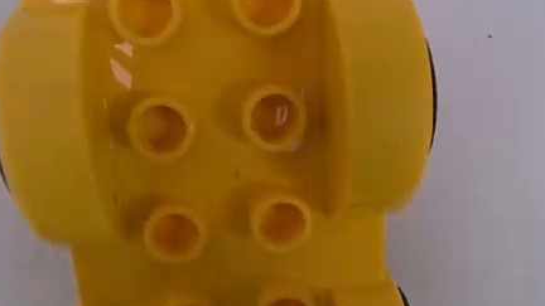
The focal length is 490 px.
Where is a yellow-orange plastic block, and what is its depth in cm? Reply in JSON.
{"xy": [212, 112], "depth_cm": 7.1}
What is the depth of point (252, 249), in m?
0.077
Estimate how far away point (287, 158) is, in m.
0.073
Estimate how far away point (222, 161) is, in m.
0.073
